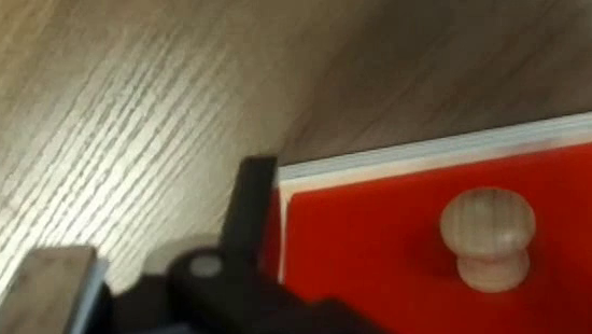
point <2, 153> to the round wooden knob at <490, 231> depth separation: 0.069 metres.
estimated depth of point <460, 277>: 0.205 metres.
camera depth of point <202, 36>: 0.237 metres.
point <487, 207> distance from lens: 0.206 metres.
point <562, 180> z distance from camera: 0.226 metres.
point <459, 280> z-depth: 0.205 metres.
